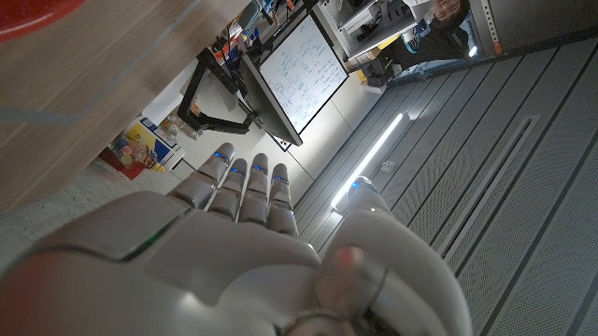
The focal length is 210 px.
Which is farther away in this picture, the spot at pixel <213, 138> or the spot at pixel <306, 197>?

spot at pixel <306, 197>

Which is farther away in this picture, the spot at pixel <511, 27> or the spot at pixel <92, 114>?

spot at pixel <511, 27>

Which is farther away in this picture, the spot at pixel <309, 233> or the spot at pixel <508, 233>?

spot at pixel <309, 233>

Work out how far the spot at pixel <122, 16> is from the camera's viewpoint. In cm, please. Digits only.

26

